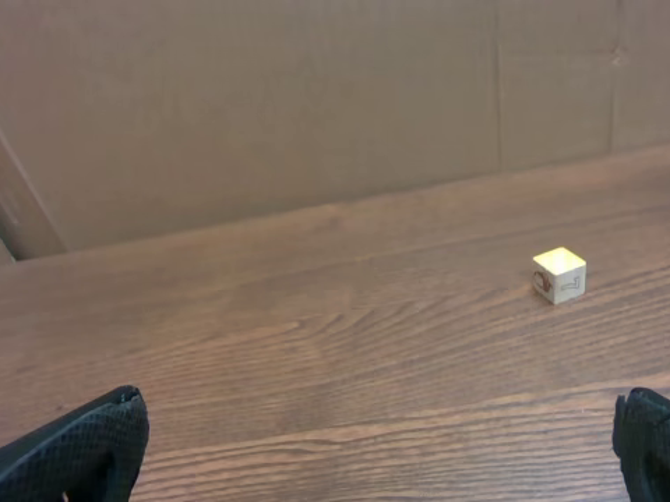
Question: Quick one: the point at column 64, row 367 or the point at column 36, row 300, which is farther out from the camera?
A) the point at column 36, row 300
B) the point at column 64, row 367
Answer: A)

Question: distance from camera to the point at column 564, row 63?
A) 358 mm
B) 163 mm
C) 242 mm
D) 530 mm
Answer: D)

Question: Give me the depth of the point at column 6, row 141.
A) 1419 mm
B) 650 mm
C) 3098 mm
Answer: B)

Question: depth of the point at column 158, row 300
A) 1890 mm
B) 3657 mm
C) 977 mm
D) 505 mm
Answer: D)

